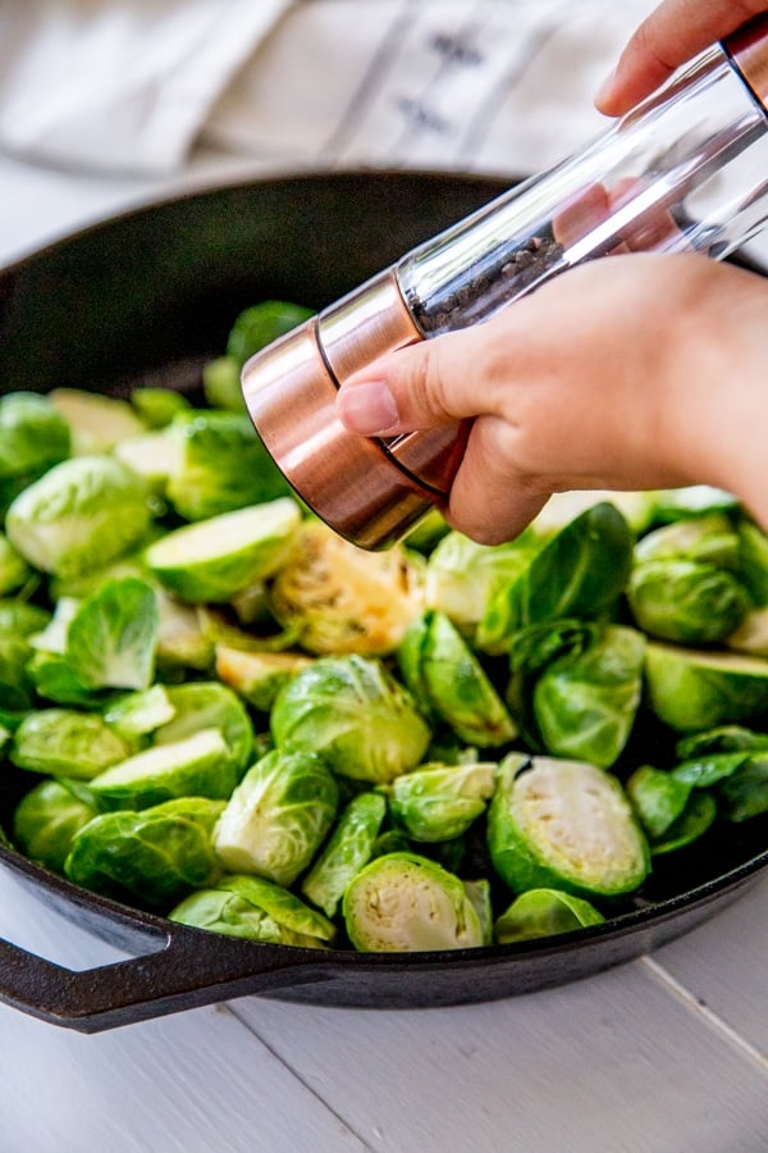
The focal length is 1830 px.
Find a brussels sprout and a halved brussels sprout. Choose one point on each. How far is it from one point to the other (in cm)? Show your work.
Brussels sprout: at (255, 914), depth: about 40.9 cm
Halved brussels sprout: at (563, 829), depth: about 43.1 cm
Gap in the image plane: about 7.3 cm
Depth gap = 43.1 - 40.9 = 2.2 cm
Straight-line distance = sqrt(gap in the image plane^2 + depth gap^2) = sqrt(7.3^2 + 2.2^2) = 7.6 cm
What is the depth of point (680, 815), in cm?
43.2
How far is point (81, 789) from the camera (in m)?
0.43
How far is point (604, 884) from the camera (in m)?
0.42
